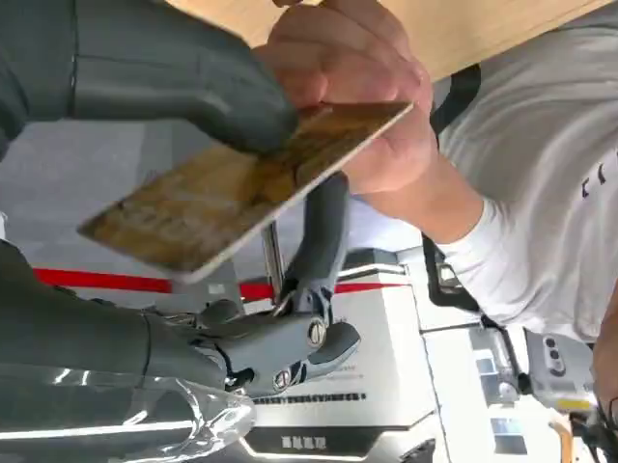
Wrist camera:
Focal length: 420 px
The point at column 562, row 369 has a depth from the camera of 147.7 centimeters.
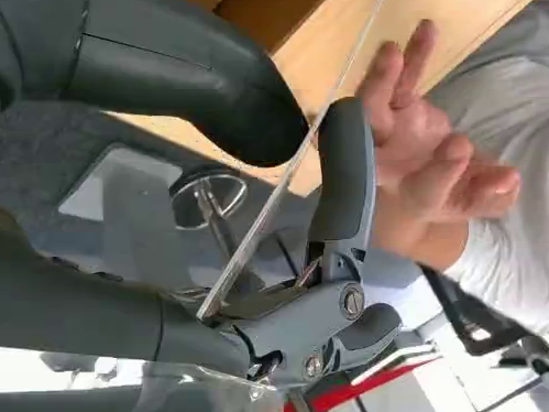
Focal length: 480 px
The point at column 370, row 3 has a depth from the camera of 43.9 centimeters.
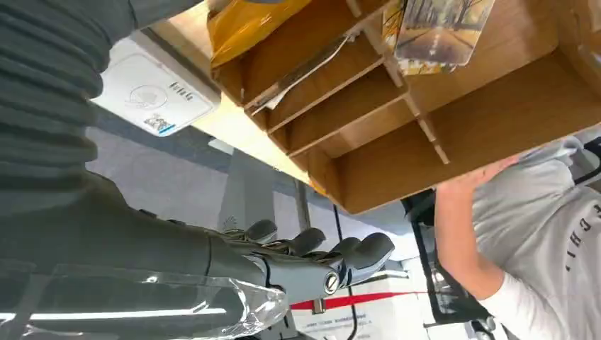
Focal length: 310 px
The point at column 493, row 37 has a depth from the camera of 21.0 centimeters.
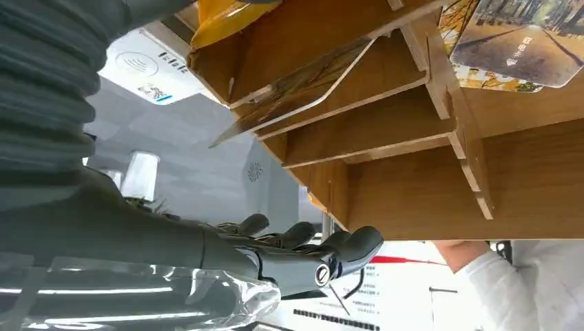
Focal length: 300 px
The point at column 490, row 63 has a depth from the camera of 14.2 centimeters.
